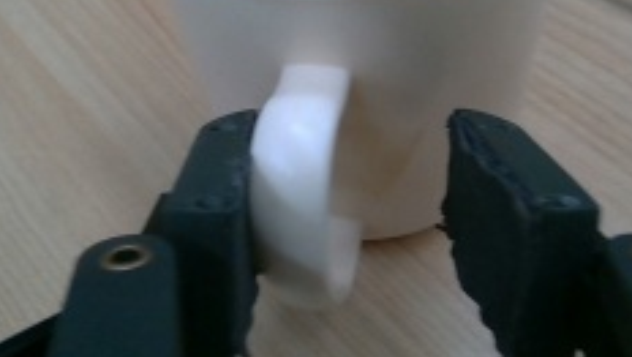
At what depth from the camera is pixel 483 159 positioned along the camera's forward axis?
8.1cm

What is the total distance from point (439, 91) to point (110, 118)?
0.435 ft

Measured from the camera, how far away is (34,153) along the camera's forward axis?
186mm

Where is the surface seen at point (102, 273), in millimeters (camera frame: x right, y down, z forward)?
(-23, 10, 64)

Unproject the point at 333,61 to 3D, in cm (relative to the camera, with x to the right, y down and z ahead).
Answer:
(0.3, -1.8, 9.0)

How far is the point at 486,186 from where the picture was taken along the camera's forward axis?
80 mm

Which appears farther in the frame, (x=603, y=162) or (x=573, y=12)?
(x=573, y=12)

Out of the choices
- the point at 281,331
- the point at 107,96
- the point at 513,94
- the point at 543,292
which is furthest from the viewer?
the point at 107,96

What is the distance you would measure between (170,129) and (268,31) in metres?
0.10

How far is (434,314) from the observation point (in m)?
0.15

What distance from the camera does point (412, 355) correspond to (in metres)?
0.14

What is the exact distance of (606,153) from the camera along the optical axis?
6.43 inches

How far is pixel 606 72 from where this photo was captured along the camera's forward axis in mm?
176

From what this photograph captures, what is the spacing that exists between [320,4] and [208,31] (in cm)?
2.5

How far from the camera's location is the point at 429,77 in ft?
0.32

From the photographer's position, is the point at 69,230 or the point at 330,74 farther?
the point at 69,230

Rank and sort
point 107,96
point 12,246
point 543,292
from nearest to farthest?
point 543,292 < point 12,246 < point 107,96

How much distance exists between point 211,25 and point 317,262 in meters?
0.04

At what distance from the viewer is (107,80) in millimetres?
198

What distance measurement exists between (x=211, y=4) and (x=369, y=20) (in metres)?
0.03

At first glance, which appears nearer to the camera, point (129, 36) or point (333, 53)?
point (333, 53)

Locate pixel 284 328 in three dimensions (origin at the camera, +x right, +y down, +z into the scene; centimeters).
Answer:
(-0.8, 3.7, 15.1)

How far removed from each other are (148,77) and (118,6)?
0.04 metres
